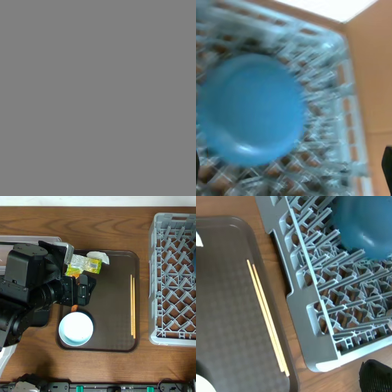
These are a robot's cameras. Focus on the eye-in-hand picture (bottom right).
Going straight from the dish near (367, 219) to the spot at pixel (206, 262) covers 0.370 metres.
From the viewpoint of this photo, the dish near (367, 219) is 0.538 metres away.
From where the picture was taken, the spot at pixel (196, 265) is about 0.410 metres away.
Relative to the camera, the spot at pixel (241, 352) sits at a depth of 0.414 metres.
